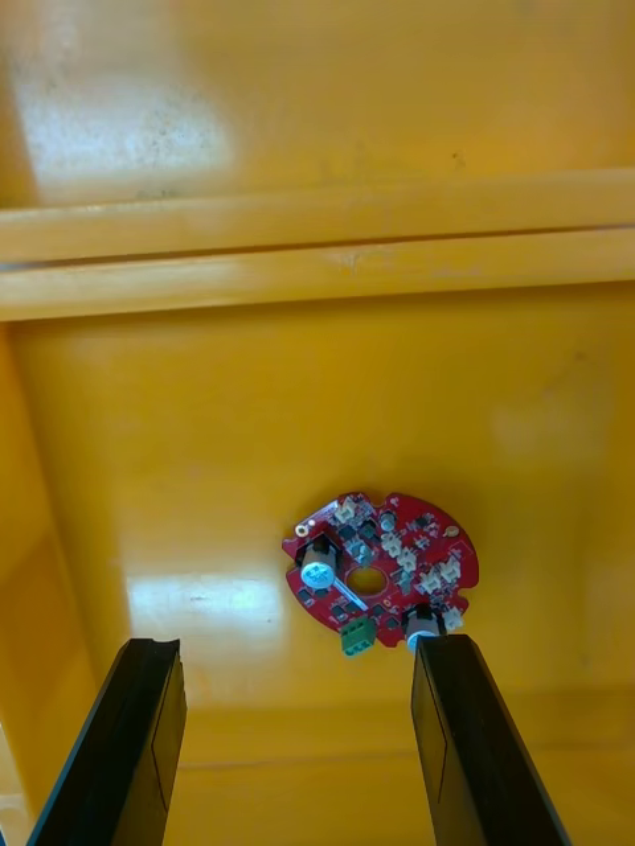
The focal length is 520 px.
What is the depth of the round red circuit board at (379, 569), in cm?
24.7
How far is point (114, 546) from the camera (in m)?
0.259
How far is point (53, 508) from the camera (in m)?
0.253
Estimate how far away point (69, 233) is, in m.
0.151
